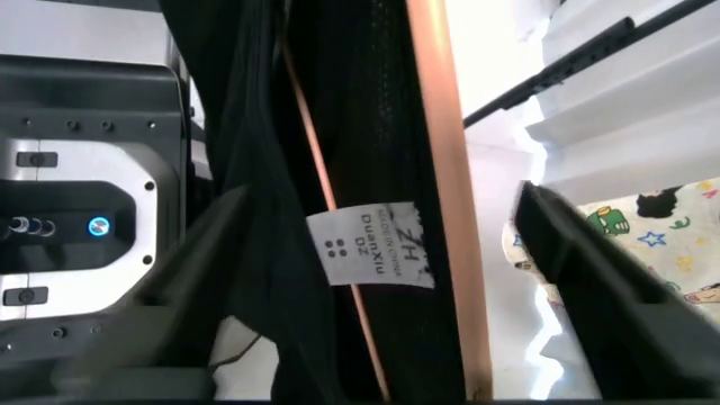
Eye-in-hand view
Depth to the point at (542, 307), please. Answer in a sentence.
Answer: The camera is 126.3 cm from the point at (542, 307).
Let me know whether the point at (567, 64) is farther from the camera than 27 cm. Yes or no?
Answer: Yes.
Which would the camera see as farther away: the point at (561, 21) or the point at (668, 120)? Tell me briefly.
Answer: The point at (561, 21), I'd say.
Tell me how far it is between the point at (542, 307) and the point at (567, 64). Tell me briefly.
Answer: Close to 90.3 cm.
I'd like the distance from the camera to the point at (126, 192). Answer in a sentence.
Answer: It's roughly 31.4 cm from the lens.
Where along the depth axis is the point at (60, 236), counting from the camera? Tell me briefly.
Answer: 30.3 cm, roughly.
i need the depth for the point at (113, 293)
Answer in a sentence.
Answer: I'd estimate 29.6 cm.
